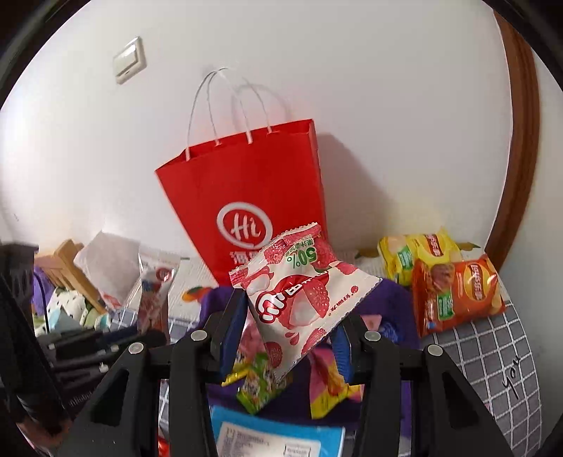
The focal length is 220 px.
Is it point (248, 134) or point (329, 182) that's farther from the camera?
point (329, 182)
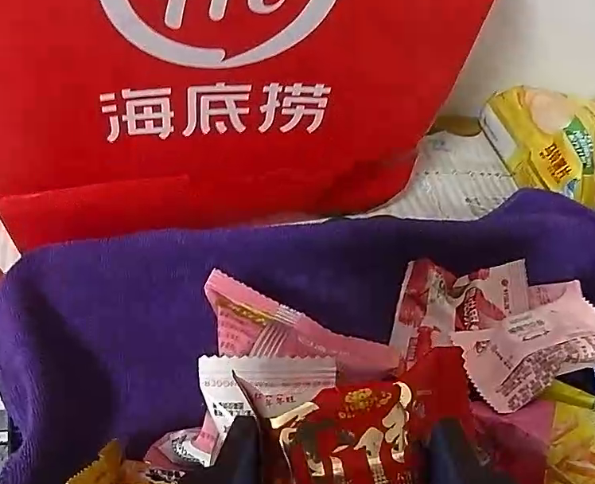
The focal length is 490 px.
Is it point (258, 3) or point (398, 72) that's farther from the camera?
point (398, 72)
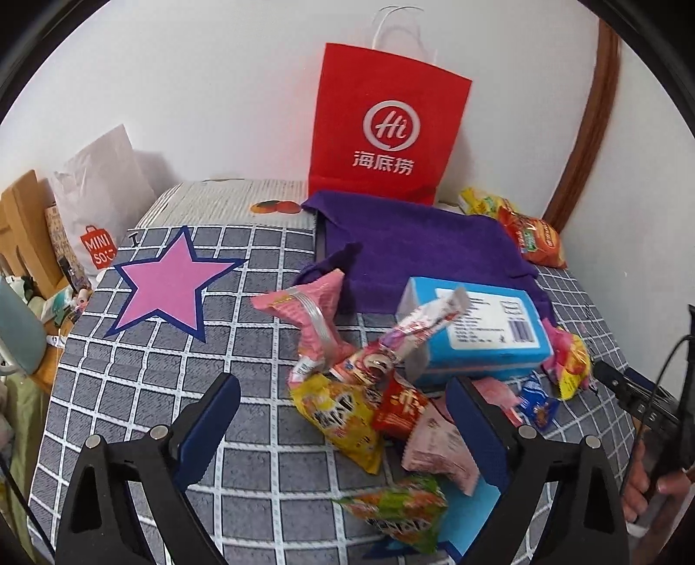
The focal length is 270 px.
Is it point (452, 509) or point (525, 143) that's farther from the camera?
point (525, 143)
